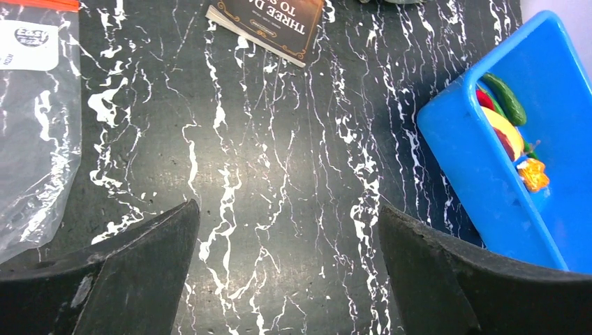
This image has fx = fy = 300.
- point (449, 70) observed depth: 22.2 in
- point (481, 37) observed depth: 24.3 in
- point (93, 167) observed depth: 12.3 in
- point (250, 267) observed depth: 14.4 in
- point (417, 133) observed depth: 20.0 in
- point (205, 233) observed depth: 13.8 in
